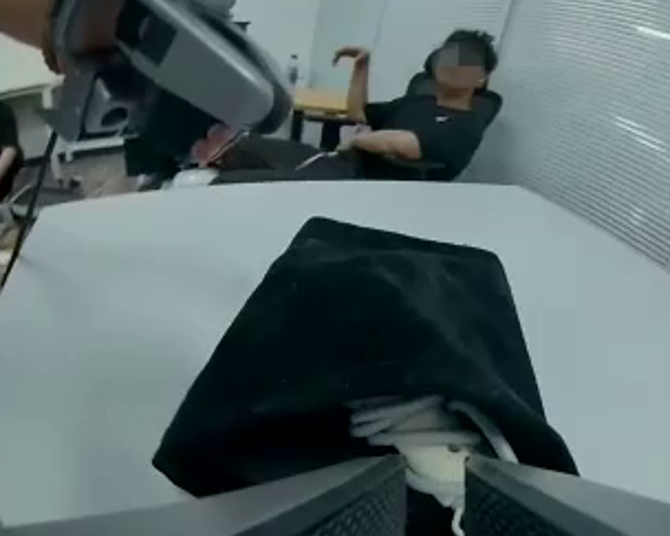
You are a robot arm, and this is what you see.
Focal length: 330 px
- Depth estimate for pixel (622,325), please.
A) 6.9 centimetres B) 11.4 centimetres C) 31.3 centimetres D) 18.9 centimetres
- C) 31.3 centimetres
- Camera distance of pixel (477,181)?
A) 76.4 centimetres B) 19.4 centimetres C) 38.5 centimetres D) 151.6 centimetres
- D) 151.6 centimetres
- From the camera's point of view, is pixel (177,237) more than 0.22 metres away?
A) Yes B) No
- A) Yes
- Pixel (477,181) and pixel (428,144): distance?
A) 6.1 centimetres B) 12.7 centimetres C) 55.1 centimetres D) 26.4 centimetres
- C) 55.1 centimetres
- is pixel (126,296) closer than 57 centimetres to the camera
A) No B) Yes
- B) Yes
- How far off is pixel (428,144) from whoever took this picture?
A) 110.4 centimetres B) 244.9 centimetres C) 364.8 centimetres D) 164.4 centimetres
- A) 110.4 centimetres
